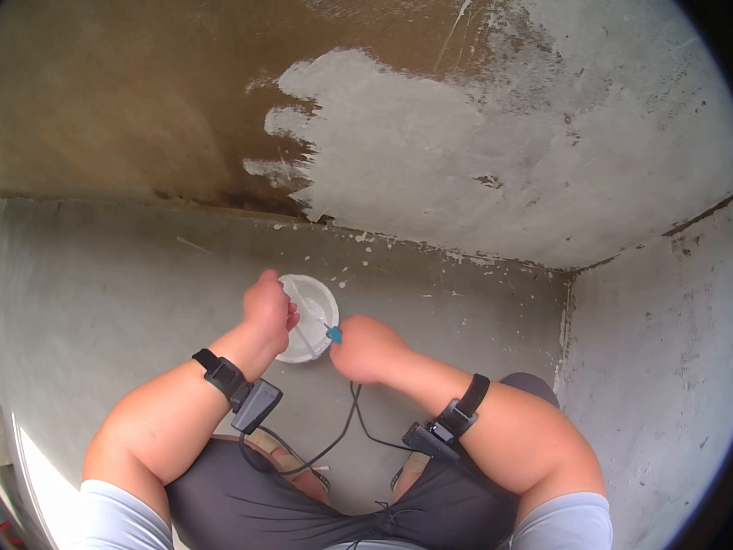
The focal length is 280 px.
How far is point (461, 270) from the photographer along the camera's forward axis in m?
0.724

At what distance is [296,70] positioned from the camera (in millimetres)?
245

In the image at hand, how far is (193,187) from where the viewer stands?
1.748ft

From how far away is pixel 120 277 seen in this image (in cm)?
60.3

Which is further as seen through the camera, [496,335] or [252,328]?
[496,335]

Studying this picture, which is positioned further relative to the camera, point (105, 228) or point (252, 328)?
point (105, 228)

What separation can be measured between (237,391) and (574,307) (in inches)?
35.82

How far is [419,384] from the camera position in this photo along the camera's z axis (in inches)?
11.18

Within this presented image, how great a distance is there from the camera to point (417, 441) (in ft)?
0.896

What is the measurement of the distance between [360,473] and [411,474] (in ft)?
0.490

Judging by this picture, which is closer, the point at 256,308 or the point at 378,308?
the point at 256,308

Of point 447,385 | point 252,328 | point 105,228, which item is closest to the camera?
point 447,385

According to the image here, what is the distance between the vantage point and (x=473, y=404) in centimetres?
25.4

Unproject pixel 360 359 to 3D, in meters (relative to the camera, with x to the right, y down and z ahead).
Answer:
(-0.006, 0.096, 0.312)

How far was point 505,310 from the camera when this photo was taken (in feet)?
2.357

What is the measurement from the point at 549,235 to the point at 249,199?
2.306 ft

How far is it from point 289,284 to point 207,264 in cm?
31.7

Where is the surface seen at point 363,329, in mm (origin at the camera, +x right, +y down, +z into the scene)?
(-4, 66, 338)

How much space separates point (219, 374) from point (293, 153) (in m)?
0.341

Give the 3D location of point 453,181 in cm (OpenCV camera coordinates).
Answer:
(14.5, -15.1, 42.9)

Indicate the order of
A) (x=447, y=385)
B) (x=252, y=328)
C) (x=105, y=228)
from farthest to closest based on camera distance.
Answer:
(x=105, y=228) > (x=252, y=328) > (x=447, y=385)

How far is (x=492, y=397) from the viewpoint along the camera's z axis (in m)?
0.256

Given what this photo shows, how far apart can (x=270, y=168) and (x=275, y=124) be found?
0.400 feet
